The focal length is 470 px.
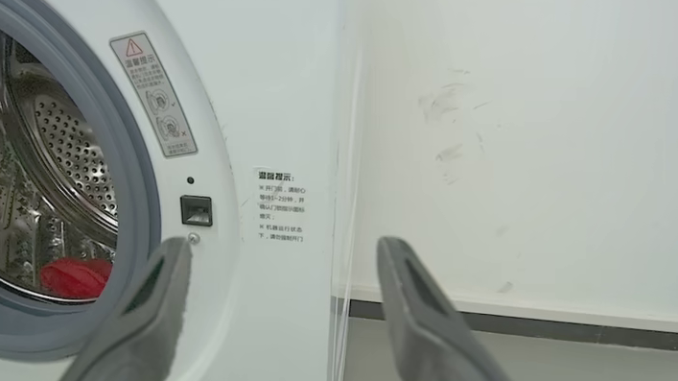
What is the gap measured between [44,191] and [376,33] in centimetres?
62.7

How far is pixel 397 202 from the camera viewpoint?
92.5 centimetres

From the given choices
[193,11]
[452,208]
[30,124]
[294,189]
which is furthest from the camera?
[452,208]

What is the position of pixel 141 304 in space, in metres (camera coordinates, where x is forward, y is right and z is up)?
(0.084, -0.038, -0.022)

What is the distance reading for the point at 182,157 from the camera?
31.3 centimetres

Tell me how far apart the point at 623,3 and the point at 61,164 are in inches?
36.60

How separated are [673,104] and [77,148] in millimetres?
969

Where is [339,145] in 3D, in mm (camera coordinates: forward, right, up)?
(287, 0, 27)

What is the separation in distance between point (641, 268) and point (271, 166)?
865 millimetres

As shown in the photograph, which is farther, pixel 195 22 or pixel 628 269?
pixel 628 269

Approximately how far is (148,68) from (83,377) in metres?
0.264

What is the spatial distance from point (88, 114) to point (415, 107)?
0.645 m

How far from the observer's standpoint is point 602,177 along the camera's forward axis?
0.865 meters

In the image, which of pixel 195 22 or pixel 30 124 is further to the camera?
pixel 30 124

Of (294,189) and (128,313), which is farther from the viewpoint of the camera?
(294,189)

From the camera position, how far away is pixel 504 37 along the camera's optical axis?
0.814m

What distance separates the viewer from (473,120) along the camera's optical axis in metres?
0.862

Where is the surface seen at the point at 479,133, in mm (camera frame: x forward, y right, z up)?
(868, 241, 97)

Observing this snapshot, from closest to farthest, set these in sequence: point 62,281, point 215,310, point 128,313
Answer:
point 128,313
point 215,310
point 62,281

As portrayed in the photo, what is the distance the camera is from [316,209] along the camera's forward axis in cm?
29.6

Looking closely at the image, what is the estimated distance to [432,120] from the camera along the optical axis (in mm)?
870

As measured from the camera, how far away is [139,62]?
0.293 meters

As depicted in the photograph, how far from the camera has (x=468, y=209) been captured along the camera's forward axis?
2.995ft
